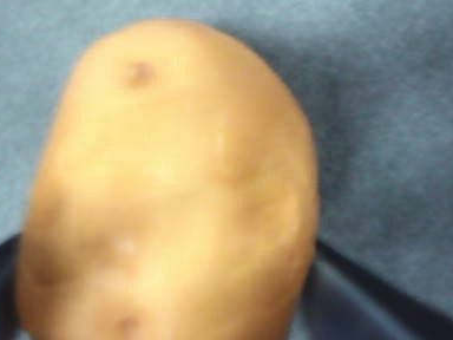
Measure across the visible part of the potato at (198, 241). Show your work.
Physical size ≈ 5.1 cm
Edge pixels: (30, 200), (307, 268)
Size in pixels = √((307 − 30)² + (268 − 200)²) = 285 px
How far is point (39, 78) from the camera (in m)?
0.148
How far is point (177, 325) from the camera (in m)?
0.080
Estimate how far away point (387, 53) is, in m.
0.135
